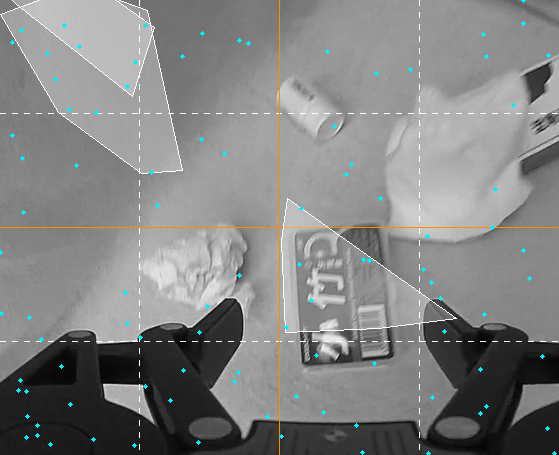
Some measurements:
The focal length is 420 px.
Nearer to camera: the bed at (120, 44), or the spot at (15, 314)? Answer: The bed at (120, 44)
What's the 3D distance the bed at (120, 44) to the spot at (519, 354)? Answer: About 0.238 metres
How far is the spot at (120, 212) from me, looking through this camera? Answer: About 0.281 metres
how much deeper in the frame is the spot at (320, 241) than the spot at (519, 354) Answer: About 0.153 metres
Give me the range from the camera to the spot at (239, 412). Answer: About 0.234 metres
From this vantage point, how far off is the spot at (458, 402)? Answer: About 0.066 metres
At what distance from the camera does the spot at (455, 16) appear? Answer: About 0.310 metres
